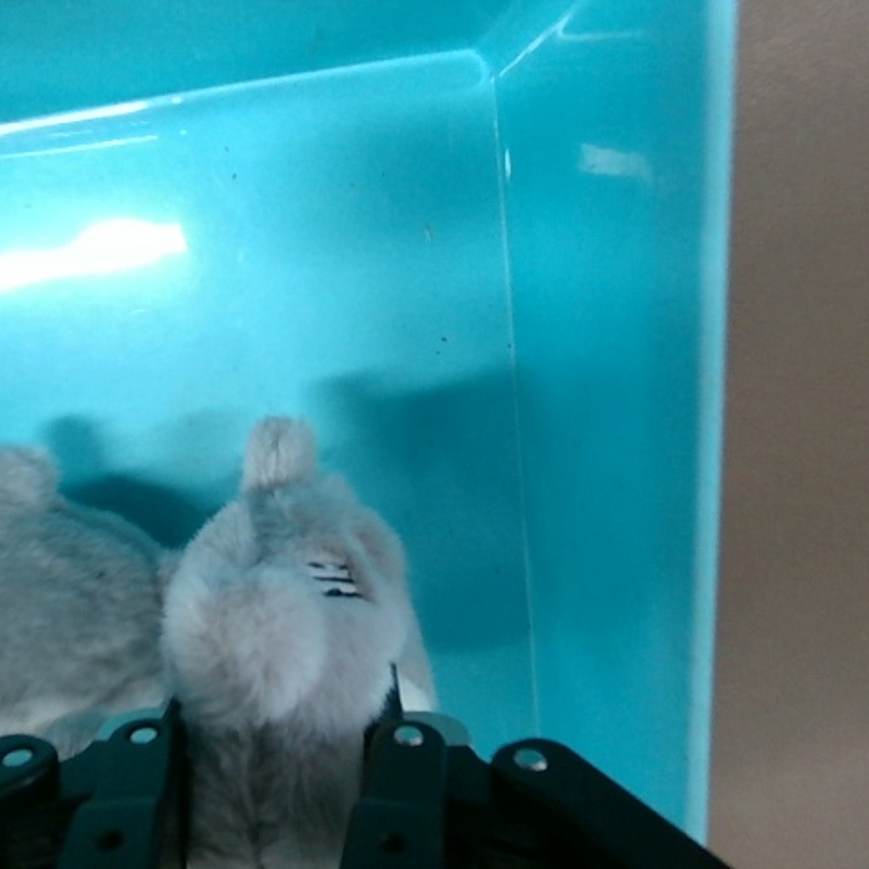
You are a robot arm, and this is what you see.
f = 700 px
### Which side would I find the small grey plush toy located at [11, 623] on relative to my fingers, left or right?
left

